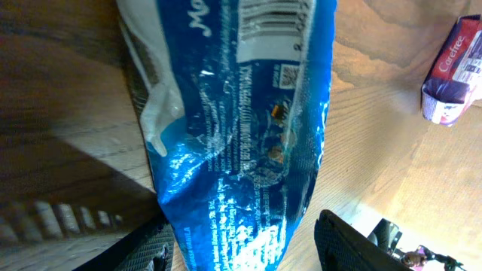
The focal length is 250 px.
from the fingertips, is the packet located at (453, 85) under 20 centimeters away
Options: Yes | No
No
